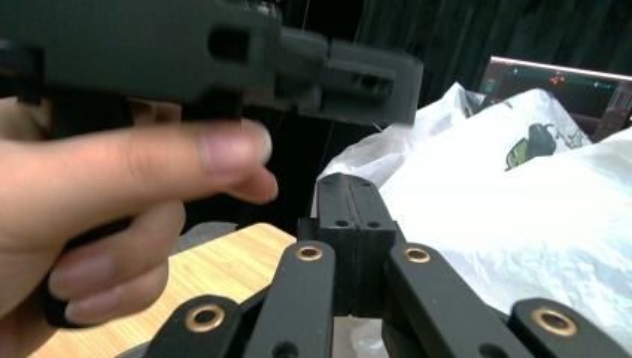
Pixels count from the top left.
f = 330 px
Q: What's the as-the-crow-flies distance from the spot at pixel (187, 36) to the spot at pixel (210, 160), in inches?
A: ~1.1 inches
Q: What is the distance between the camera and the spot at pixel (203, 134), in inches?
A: ~3.0 inches
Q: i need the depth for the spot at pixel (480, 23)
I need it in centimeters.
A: ~183.9 centimeters
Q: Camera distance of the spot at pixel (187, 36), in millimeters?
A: ~66 millimeters
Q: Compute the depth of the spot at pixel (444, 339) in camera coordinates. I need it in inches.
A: ~2.5 inches
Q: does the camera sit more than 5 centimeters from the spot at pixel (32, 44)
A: yes
